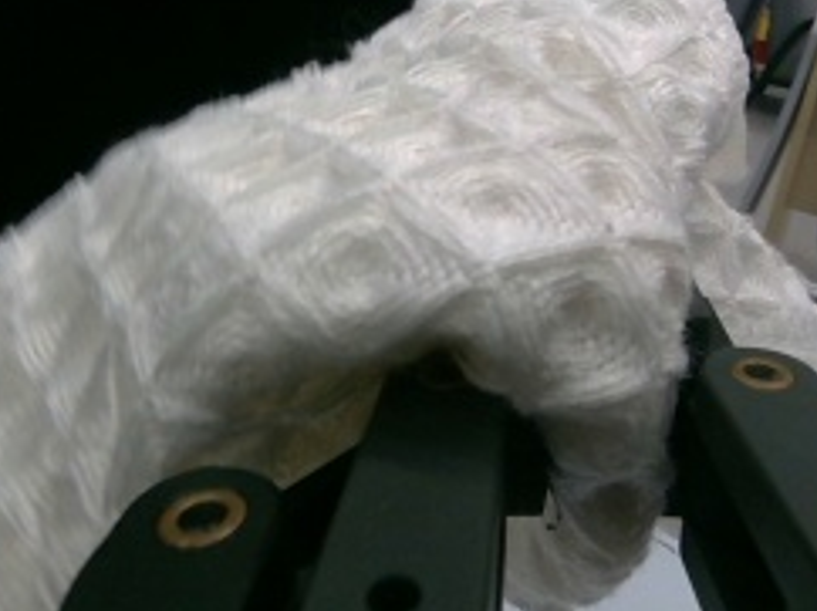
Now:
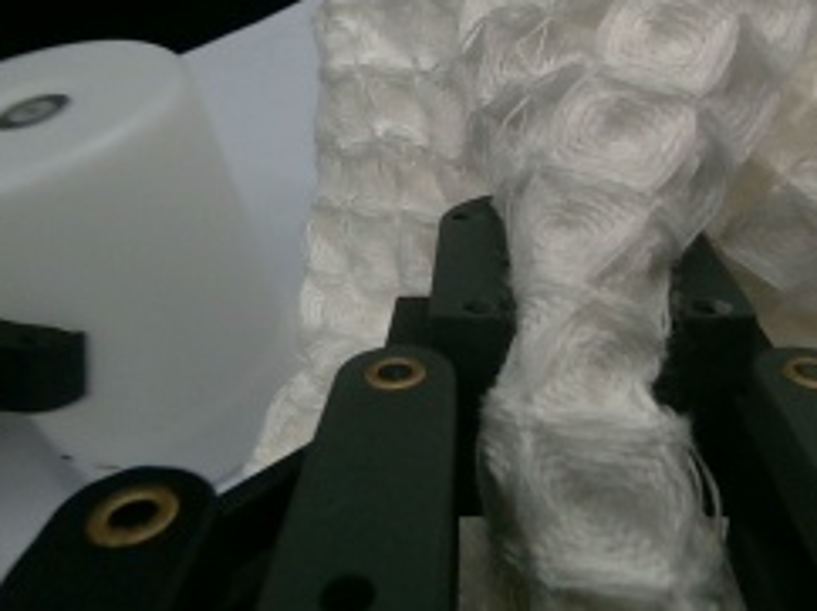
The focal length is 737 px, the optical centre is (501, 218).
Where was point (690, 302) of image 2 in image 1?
moved
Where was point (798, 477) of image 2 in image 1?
on the gripper
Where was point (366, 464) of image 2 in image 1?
on the gripper
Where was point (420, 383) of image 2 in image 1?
on the gripper
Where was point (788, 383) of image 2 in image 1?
on the gripper
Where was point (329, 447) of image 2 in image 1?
on the gripper
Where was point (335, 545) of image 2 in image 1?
on the gripper
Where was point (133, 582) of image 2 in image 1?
on the gripper
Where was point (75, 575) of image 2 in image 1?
on the gripper
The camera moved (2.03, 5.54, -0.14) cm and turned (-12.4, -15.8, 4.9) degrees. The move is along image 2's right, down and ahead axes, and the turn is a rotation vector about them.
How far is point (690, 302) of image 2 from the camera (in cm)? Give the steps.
Same point in image 1: it moved, so can't triangulate
Estimated depth ≈ 7.7 cm
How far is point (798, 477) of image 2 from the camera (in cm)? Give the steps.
Same point in image 1: it moves with the camera, so can't triangulate
Estimated depth ≈ 6.0 cm
